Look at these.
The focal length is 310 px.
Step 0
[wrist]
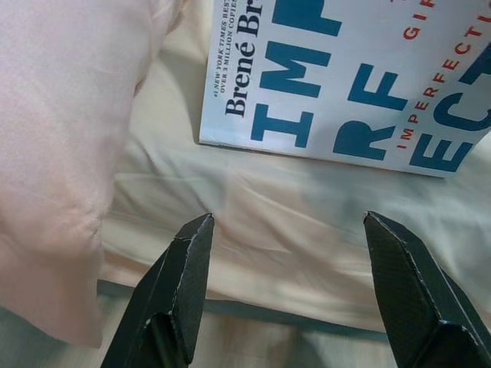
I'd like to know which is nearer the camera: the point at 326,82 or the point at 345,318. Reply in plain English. Of the two, the point at 326,82 and the point at 345,318, the one nearest the camera is the point at 326,82.
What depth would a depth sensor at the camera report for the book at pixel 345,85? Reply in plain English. The camera sees the book at pixel 345,85 at a depth of 18.6 cm.
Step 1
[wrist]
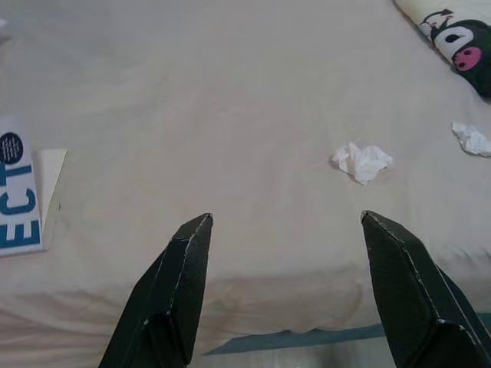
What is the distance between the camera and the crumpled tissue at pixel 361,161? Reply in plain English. The crumpled tissue at pixel 361,161 has a depth from the camera of 37.7 cm.
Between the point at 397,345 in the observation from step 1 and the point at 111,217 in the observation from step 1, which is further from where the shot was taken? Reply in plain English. When the point at 111,217 in the observation from step 1 and the point at 397,345 in the observation from step 1 are compared by camera distance, the farther is the point at 111,217 in the observation from step 1.
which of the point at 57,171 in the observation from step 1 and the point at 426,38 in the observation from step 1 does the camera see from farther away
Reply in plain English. Between the point at 57,171 in the observation from step 1 and the point at 426,38 in the observation from step 1, the object deeper in the scene is the point at 426,38 in the observation from step 1.
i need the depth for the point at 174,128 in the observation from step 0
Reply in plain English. Relative to the camera, the point at 174,128 in the observation from step 0 sits at a depth of 19.4 cm.
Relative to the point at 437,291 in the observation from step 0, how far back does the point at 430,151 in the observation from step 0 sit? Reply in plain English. The distance from the camera to the point at 430,151 in the observation from step 0 minus the distance to the point at 437,291 in the observation from step 0 comes out to 14.4 cm.
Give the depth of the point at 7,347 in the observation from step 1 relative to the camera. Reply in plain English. The point at 7,347 in the observation from step 1 lies at roughly 33.4 cm from the camera.
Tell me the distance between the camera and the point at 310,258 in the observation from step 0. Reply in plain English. The depth at the point at 310,258 in the observation from step 0 is 22.5 cm.
